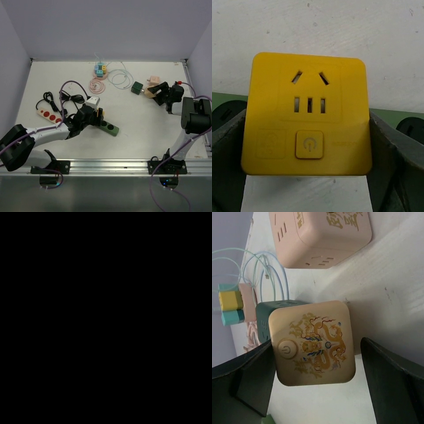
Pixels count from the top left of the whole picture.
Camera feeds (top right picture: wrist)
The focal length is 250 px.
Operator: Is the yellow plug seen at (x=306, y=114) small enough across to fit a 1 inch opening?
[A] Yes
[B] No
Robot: B
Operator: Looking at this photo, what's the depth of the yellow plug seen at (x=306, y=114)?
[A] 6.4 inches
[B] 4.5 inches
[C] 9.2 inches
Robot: B
